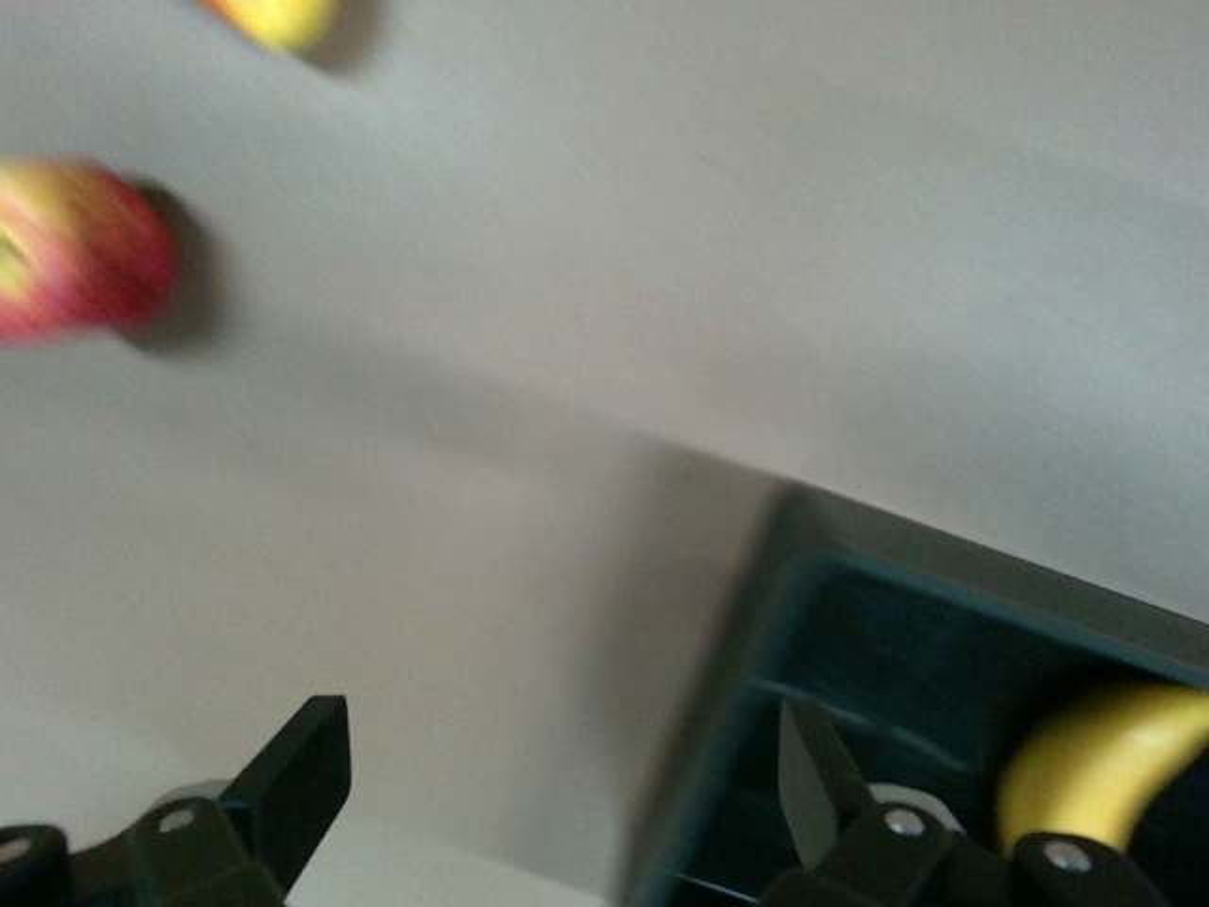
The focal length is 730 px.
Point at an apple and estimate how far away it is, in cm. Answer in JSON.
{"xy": [85, 244], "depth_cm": 26.7}
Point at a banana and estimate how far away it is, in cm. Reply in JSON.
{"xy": [1085, 775], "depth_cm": 30.0}
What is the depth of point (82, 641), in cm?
38.1
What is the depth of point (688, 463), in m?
0.324
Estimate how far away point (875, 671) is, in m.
0.345
